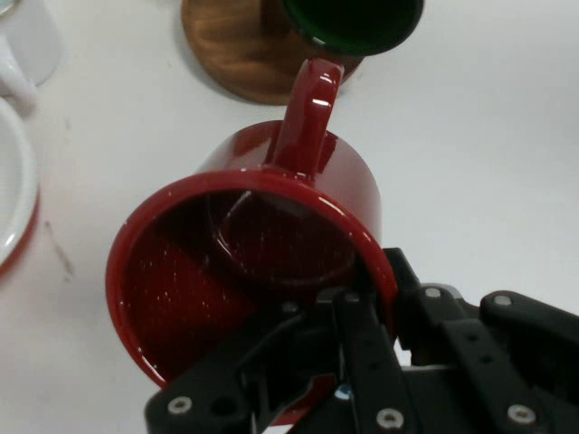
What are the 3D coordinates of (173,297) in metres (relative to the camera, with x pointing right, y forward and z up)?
(-0.044, 0.207, -0.031)

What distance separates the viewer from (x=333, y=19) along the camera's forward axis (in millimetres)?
318

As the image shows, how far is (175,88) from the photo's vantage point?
0.384m

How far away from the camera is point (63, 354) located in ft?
1.025

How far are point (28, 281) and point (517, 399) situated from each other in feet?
0.986

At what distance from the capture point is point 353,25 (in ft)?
1.038

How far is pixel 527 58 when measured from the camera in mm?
420

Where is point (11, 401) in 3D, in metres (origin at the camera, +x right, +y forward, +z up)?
(-0.152, 0.301, -0.102)

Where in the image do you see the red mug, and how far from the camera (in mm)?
[244,263], 239 mm

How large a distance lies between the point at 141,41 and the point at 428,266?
0.836 ft

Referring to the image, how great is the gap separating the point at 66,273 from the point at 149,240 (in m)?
0.166

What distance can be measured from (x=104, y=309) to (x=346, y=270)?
164 millimetres

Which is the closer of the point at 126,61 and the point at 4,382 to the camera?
the point at 4,382

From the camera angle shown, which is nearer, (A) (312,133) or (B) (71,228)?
(A) (312,133)

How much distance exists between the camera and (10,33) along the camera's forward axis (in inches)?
13.02

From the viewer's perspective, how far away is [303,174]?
15.5cm

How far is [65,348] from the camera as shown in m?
0.314
